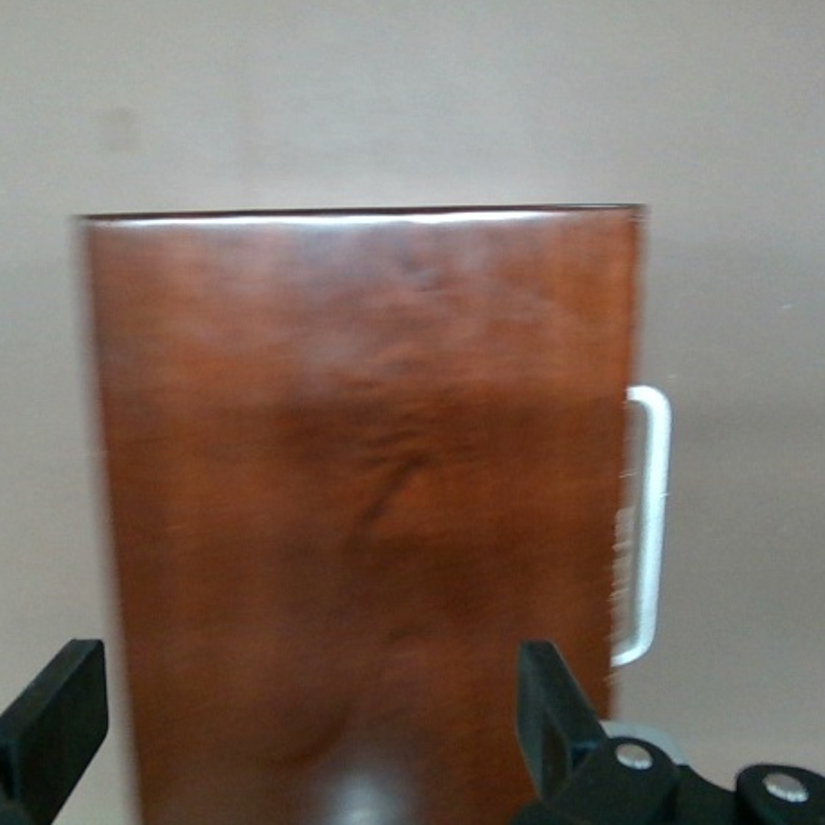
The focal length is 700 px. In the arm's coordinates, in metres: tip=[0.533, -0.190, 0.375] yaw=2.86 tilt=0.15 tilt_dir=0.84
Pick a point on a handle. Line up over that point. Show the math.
Handle: pixel (652, 402)
Where the gripper would land: (358, 451)
Error right in the picture: about 0.172 m
Error up in the picture: about 0.000 m
Picture right, in the arm's axes = (cos(yaw), sin(yaw)) = (cos(2.86), sin(2.86)) = (-0.961, 0.278)
Picture up, in the arm's axes = (-sin(yaw), cos(yaw)) = (-0.278, -0.961)
Move = error right * picture right + error up * picture up = 0.172 * (-0.961, 0.278) + 0.000 * (-0.278, -0.961) = (-0.165, 0.048) m
Goal = tip + move = (0.533, -0.190) + (-0.165, 0.048) = (0.368, -0.142) m
Length of the move = sqrt((-0.165)^2 + 0.048^2) = 0.172 m
Lined up before moving (within 0.02 m)? 0.172 >= 0.02, so no
